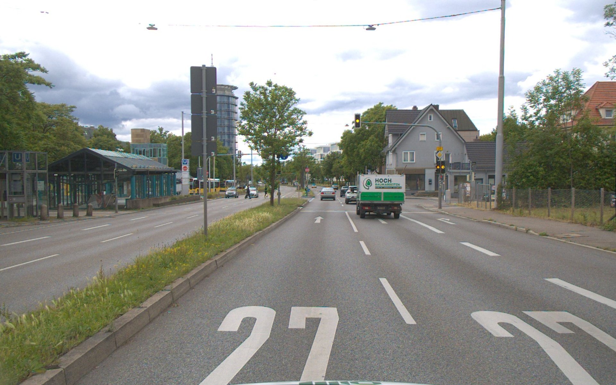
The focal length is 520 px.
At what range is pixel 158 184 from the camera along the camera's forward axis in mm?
48926

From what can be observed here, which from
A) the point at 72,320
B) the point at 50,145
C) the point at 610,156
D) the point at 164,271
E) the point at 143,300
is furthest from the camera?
the point at 50,145

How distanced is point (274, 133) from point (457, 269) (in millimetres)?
21022

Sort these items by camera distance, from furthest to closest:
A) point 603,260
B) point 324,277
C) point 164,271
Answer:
point 603,260 → point 324,277 → point 164,271

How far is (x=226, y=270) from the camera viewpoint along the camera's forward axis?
9.54m

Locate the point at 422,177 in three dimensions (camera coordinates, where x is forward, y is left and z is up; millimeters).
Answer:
(71760, -15175, 1505)

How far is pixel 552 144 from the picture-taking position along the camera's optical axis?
28.8 metres

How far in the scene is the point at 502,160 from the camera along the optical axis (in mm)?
29565

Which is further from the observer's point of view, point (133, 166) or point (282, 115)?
point (133, 166)

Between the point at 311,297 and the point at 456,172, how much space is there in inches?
2480

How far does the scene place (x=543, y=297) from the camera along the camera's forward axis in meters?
7.39

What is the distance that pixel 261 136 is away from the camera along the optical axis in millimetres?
29168

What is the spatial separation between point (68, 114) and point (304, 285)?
48.7 meters

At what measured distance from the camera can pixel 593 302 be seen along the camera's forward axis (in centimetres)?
716

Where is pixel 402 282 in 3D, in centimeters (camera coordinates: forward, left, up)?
(860, -149, -147)

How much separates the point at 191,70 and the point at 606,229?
557 inches

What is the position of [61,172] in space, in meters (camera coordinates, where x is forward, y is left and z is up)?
(43.16, 20.97, 1.38)

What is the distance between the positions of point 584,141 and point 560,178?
7.57 ft

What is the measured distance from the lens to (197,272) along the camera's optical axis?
26.8ft

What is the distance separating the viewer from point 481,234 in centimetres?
1750

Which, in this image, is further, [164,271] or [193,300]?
[164,271]

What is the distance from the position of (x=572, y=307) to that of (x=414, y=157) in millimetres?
65971

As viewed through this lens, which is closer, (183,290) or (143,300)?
(143,300)
